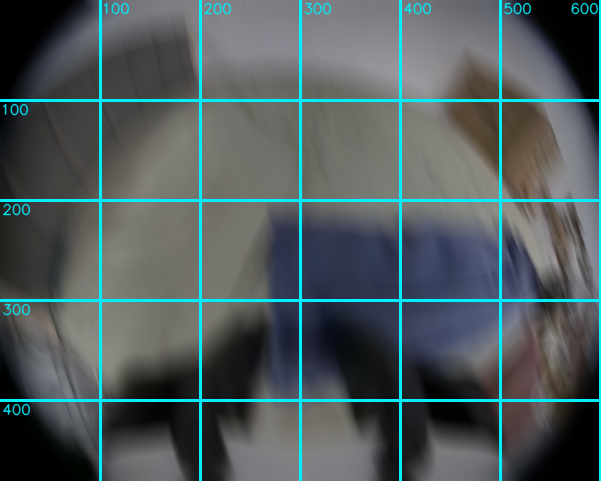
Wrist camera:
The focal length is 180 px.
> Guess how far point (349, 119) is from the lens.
~0.336 meters.
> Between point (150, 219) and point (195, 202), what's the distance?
~0.070 meters.
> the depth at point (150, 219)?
~0.179 meters.
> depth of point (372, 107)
~0.411 meters.
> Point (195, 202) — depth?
~0.196 meters.
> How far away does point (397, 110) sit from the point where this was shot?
~0.447 meters.
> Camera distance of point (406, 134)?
~0.349 meters.
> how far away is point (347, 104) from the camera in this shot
~0.390 meters.
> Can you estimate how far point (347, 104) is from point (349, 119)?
~0.119 meters.
